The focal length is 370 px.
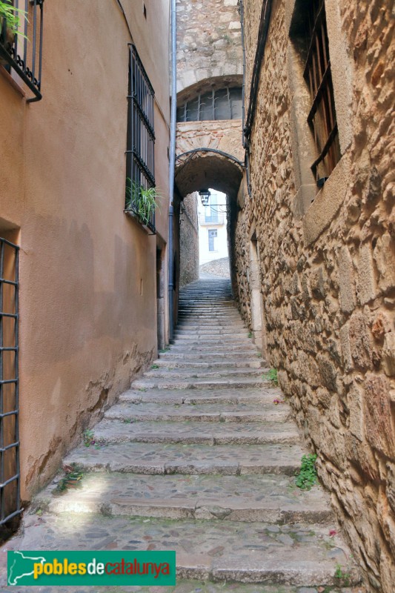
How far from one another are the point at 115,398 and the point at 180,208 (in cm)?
646

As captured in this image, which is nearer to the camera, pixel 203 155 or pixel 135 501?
pixel 135 501

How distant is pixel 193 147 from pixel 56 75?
4.78 meters

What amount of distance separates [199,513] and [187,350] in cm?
367

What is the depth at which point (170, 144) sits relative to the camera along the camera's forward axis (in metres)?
6.89

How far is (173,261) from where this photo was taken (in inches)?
279

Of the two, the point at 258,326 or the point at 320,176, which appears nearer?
the point at 320,176

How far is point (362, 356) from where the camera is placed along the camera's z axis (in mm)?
1594

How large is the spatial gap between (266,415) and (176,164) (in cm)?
531

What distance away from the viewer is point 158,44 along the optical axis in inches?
245

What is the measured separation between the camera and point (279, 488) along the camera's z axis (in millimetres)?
2332

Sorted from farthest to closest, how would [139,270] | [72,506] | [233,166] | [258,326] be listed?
1. [233,166]
2. [258,326]
3. [139,270]
4. [72,506]

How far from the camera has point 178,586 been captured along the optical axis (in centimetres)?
169

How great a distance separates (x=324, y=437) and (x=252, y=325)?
3643 millimetres

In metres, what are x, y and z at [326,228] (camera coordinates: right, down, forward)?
(0.72, -0.38, 2.06)

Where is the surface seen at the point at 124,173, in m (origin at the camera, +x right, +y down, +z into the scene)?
(-0.82, -1.36, 4.11)

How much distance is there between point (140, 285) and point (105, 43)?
8.56ft

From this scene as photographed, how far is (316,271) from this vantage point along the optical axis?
7.56ft

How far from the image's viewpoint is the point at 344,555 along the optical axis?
1.77 meters

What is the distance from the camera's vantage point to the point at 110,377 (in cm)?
362

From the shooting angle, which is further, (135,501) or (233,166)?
(233,166)

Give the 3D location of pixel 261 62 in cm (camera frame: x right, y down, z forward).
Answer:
(70, -254, 401)

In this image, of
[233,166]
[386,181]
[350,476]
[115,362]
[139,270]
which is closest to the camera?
[386,181]
